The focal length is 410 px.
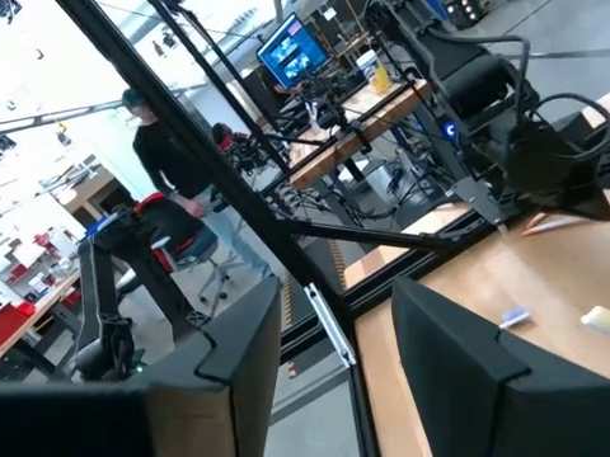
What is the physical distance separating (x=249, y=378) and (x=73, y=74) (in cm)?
510.6

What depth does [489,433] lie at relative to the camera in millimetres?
63

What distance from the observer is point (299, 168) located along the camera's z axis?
2046mm

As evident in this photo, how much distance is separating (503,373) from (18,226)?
6.210 m

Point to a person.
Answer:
(172, 160)

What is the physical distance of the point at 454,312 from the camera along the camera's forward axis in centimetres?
8.3

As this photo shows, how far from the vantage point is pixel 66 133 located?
4962 millimetres

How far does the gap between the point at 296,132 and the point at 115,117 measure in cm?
314.8

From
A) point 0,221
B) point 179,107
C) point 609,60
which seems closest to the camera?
point 179,107

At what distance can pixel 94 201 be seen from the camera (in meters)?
5.399

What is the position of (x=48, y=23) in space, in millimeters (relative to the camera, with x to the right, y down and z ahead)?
(-2208, -1770, 3500)

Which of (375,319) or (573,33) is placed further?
(573,33)

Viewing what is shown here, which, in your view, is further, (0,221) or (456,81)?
(0,221)

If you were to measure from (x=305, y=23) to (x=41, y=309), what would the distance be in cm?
309.7

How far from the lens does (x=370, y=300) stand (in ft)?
2.424

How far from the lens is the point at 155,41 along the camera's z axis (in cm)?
432.9

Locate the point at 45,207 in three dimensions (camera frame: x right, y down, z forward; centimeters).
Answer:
(-333.6, -27.0, 524.3)

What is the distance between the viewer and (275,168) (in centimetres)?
229.5
